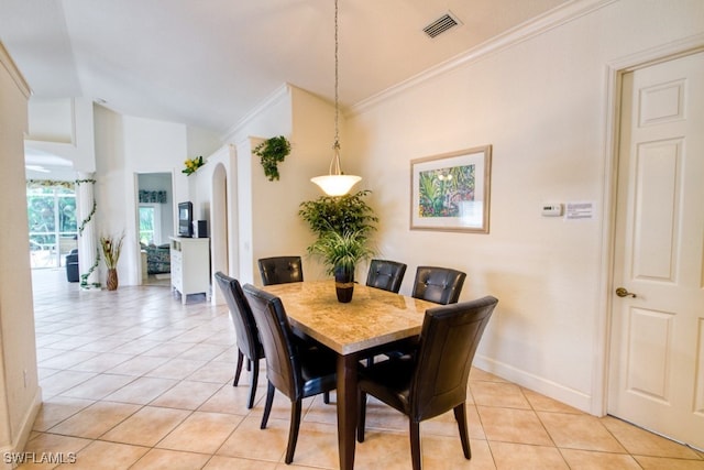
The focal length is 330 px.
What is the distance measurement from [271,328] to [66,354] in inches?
119

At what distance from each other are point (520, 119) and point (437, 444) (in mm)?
2470

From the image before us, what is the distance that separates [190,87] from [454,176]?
4.09m

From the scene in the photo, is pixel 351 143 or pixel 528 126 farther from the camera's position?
pixel 351 143

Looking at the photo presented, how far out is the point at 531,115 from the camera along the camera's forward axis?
2.59 meters

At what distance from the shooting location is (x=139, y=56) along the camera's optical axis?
4211mm

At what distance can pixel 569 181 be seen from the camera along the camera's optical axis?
2381 mm

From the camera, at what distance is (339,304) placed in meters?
2.38

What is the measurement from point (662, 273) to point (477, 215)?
1302 millimetres

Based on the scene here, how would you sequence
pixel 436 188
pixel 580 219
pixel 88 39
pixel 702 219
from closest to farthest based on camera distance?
pixel 702 219, pixel 580 219, pixel 436 188, pixel 88 39

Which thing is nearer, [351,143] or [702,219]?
[702,219]

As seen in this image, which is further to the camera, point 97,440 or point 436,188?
point 436,188

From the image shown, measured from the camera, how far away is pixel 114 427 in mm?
2203

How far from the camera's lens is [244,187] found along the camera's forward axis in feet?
14.0

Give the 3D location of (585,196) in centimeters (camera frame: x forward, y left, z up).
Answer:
(229, -164, 27)

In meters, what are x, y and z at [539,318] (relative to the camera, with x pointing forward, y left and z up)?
(2.59, -1.48, -0.66)

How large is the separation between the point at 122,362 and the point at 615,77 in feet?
15.4

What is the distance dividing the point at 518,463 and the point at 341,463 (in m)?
1.02

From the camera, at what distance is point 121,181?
22.2 feet

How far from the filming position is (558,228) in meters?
2.45

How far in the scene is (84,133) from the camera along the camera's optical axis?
20.5ft

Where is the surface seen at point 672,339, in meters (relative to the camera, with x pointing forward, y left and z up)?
(2.02, -1.98, -0.64)

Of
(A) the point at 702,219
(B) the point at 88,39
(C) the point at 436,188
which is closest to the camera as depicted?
(A) the point at 702,219
